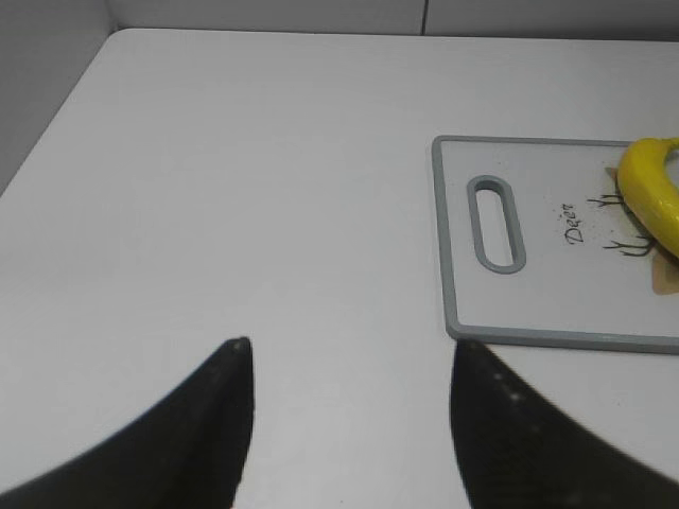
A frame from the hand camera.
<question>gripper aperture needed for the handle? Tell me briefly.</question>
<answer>I'd put it at 4.1 cm.</answer>
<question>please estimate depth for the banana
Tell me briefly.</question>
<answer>Close to 42.8 cm.</answer>
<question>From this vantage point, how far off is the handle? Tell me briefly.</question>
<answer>47.8 cm from the camera.</answer>
